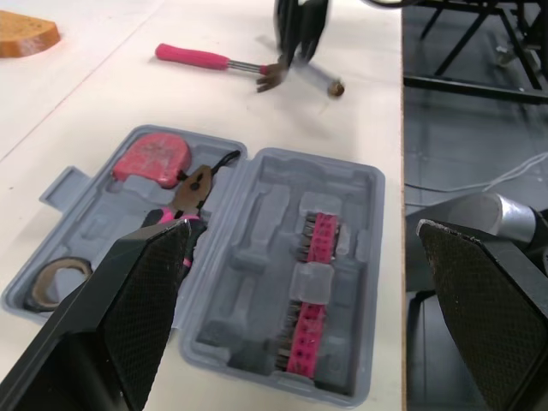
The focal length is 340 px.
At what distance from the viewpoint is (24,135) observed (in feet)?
1.160

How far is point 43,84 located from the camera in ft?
1.356

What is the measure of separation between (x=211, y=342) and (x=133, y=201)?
0.460 feet

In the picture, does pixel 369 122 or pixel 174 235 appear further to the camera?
pixel 369 122

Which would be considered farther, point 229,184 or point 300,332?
point 229,184

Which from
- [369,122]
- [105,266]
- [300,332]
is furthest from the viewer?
[369,122]

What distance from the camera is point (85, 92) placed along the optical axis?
406 millimetres

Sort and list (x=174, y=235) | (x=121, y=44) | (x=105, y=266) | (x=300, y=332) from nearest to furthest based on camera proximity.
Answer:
(x=105, y=266)
(x=174, y=235)
(x=300, y=332)
(x=121, y=44)

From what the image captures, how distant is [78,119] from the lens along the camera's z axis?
37.3 cm

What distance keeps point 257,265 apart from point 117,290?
0.199 m

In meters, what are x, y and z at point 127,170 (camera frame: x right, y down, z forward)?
(-0.132, -0.029, 0.302)

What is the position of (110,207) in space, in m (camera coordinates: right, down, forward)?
(-0.138, 0.004, 0.284)

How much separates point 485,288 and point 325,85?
1.265ft

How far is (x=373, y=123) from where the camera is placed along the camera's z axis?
38.6cm

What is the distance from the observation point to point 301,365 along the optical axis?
8.34 inches

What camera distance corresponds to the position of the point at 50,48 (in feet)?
1.526

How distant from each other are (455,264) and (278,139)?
0.291 m

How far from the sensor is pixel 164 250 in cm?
8.2

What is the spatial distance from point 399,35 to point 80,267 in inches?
20.83

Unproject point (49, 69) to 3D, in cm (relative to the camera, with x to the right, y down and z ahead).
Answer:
(-29.1, -17.2, 43.4)

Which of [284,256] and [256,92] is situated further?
[256,92]

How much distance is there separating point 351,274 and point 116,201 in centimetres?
20.3

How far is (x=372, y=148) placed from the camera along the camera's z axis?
0.359m
